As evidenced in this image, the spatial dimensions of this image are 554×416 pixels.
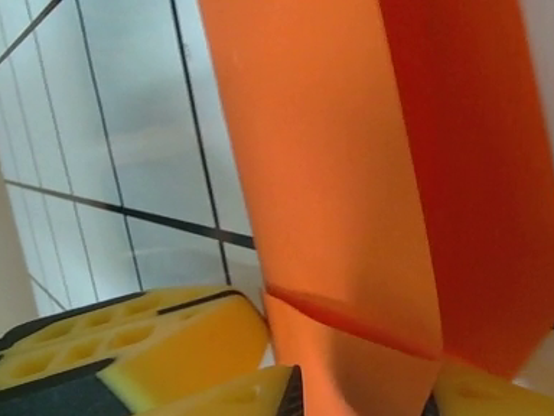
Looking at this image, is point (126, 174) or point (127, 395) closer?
point (127, 395)

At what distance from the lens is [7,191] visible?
62.5 cm

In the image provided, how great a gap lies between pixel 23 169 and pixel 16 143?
0.02 metres

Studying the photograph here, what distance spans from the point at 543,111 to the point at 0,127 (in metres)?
0.55

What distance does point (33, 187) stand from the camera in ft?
1.54

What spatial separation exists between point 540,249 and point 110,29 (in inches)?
7.55

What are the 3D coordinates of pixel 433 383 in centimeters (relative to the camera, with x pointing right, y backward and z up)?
(2.2, -7.9, -2.5)

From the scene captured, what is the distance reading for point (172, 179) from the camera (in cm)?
20.6

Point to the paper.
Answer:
[359,90]

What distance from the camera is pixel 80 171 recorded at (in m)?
0.32

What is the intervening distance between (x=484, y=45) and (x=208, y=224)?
126 millimetres

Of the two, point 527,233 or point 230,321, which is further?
point 230,321

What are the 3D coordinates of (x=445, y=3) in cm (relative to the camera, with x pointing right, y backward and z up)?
(2.3, -7.6, 2.9)

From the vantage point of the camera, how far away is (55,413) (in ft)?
0.42

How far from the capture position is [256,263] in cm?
16.5

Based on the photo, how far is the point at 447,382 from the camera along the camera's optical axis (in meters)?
0.08

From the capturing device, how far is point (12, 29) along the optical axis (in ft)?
1.28

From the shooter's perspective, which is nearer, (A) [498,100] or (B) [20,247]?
(A) [498,100]
